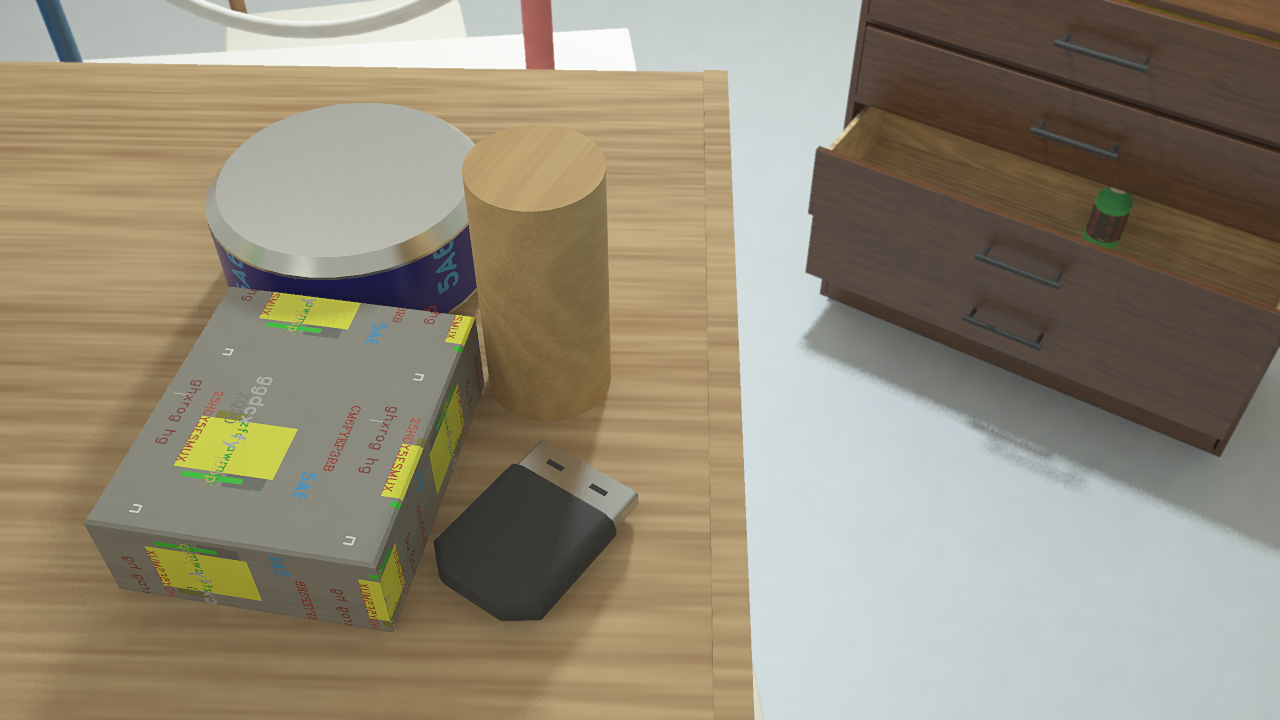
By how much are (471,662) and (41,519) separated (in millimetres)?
125

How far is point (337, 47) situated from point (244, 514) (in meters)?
1.145

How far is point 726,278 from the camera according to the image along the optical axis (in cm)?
38.3

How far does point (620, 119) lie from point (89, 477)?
0.222 metres

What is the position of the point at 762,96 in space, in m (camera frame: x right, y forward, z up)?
(0.296, 2.905, 0.637)

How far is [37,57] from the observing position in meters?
3.029

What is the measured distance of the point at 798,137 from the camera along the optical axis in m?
2.787

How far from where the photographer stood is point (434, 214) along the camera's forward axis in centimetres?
35.1

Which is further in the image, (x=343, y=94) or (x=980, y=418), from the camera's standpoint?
(x=980, y=418)

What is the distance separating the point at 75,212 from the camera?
16.05 inches

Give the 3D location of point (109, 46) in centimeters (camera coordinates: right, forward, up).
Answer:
(-135.3, 306.5, 80.0)

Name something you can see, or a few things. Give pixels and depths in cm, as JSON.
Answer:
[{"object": "box", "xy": [295, 459], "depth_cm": 29.5}, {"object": "can", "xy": [348, 209], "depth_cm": 35.3}]

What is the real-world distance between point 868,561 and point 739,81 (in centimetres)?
142.1

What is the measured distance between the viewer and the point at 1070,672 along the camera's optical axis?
1.821 metres

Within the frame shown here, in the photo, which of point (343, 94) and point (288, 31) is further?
point (288, 31)

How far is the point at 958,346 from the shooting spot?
2.278m

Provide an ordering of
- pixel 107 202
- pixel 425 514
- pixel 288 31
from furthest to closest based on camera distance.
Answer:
pixel 288 31 → pixel 107 202 → pixel 425 514

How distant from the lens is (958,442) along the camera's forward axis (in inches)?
84.25
